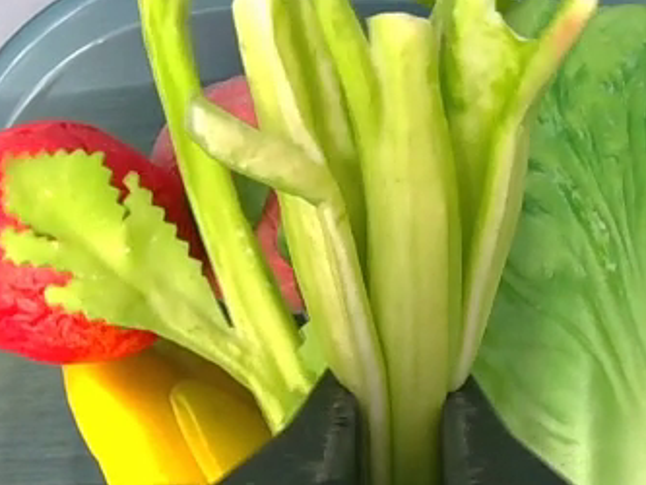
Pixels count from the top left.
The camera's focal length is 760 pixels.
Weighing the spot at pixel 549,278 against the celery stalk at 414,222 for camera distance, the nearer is the celery stalk at 414,222.
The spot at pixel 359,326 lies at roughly 12 cm from the camera.
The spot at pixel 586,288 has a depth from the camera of 16 cm.
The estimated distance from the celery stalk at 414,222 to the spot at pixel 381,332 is 2 cm.
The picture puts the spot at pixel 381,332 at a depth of 12 cm.
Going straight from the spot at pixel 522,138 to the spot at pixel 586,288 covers 6 cm.
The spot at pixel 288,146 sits 12 cm from the camera.
